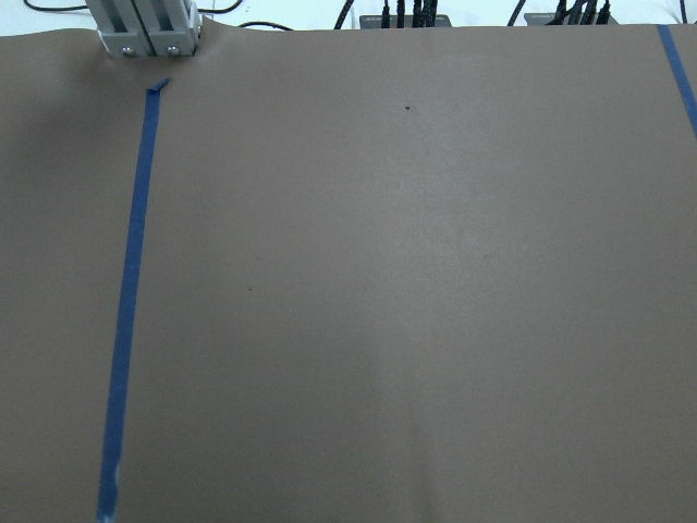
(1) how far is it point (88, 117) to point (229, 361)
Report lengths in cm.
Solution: 20.9 cm
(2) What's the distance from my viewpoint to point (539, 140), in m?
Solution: 0.363 m
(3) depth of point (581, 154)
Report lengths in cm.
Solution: 36.0 cm
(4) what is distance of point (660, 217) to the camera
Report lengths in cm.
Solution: 34.1 cm
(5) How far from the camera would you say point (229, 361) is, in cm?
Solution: 29.5 cm
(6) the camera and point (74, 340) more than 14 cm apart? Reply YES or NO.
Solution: YES
